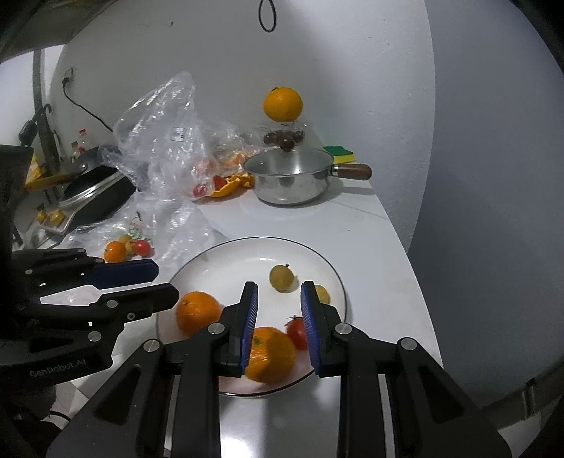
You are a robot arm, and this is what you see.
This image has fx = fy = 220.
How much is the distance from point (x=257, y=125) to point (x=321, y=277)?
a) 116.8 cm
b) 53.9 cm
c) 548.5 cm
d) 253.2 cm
b) 53.9 cm
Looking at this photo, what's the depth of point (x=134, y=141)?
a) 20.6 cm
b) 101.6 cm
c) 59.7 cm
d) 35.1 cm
d) 35.1 cm
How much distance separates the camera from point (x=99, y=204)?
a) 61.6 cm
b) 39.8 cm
b) 39.8 cm
